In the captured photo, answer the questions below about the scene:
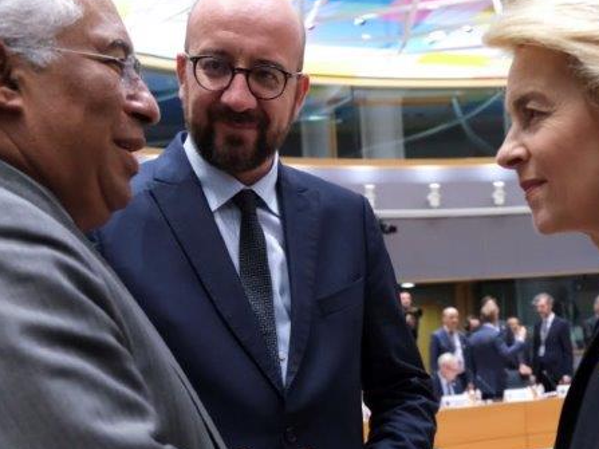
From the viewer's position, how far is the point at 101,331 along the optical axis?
44.4 inches

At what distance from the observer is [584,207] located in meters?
1.37

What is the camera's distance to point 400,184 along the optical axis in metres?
19.2

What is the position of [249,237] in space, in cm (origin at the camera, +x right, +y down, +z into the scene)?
(-9, 3, 196)

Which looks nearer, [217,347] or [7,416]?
[7,416]

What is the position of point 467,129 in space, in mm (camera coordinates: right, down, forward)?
(3236, -1838, 19946)

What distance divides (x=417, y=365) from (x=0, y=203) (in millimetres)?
1147

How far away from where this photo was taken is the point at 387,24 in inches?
788

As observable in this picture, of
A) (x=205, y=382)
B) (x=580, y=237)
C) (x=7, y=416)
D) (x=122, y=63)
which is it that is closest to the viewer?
(x=7, y=416)

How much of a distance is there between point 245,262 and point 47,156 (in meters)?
0.67

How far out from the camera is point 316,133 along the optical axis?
19.4m

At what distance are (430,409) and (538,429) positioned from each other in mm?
8945

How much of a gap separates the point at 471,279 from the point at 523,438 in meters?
8.85

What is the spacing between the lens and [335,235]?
2.05 metres

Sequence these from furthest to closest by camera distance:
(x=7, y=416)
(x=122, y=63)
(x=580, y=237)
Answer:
1. (x=580, y=237)
2. (x=122, y=63)
3. (x=7, y=416)

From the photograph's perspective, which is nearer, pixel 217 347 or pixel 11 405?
pixel 11 405

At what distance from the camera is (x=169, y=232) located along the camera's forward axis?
192cm

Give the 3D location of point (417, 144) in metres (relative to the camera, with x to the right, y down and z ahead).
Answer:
(2.24, -1.52, 19.69)

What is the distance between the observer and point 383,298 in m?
2.08

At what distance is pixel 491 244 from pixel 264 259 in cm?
1768

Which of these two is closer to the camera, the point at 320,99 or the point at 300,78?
the point at 300,78

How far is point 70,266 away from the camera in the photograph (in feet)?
3.80

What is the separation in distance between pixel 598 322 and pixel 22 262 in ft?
2.34
